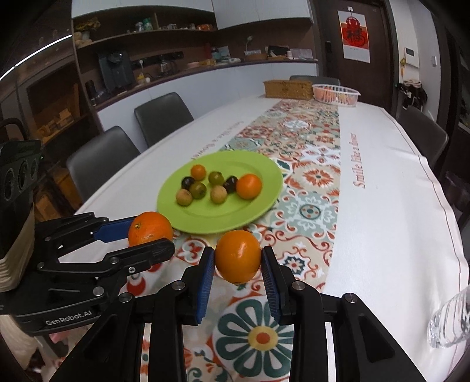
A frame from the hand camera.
### Would turning the camera left swing it away from or toward the white basket near [333, 94]?
Away from.

### If something struck the white basket near [333, 94] on its right as seen in the photo, would the white basket near [333, 94] move toward the middle or the edge of the frame?
The middle.

